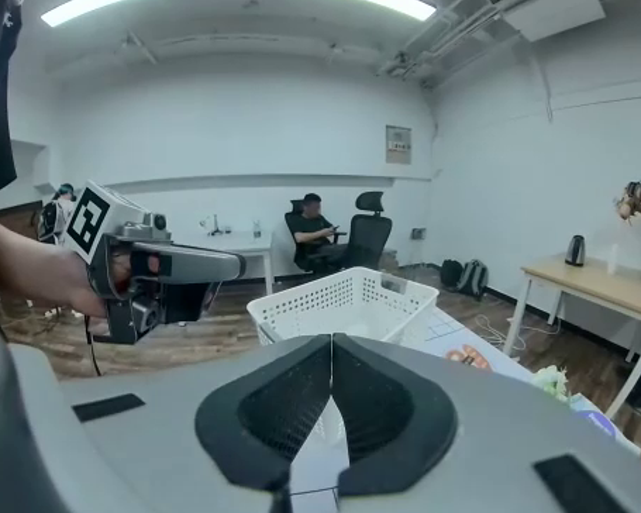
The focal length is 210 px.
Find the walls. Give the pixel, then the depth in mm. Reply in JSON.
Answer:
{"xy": [245, 140], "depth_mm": 2327}

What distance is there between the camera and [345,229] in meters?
2.985

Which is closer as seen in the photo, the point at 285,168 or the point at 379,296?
the point at 379,296

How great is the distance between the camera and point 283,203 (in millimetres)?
2718

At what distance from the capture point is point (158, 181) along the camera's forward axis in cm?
228.1

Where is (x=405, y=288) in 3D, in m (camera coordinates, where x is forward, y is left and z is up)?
(0.521, -0.214, -0.084)

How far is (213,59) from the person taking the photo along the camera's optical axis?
1904mm

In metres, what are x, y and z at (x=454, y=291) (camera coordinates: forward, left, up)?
(2.489, -1.731, -0.484)

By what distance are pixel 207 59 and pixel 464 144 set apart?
3634 millimetres

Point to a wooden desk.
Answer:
[605, 281]

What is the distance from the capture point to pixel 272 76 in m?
2.138

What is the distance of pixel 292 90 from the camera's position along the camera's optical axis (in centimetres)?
224.7

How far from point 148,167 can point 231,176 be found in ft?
3.631

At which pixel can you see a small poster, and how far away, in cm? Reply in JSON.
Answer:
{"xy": [399, 143], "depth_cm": 273.9}

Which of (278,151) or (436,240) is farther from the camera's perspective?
(436,240)

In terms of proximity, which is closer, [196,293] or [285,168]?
[196,293]

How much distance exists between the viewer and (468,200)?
8.061 ft

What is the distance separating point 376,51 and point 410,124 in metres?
1.189

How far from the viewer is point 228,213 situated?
2.599m

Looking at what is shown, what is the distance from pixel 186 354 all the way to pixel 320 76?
343.8cm
